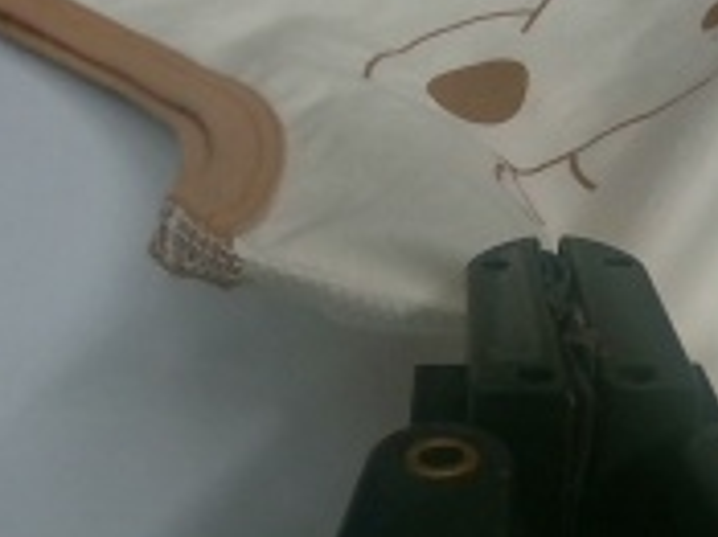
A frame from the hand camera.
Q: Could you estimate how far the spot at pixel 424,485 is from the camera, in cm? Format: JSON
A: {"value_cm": 6.9}
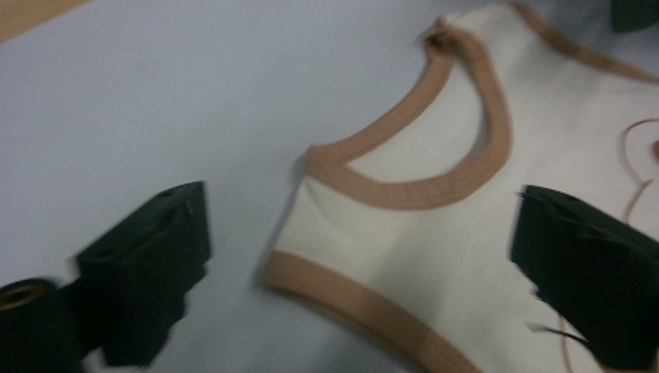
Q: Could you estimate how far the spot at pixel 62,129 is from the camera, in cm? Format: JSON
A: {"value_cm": 14.6}
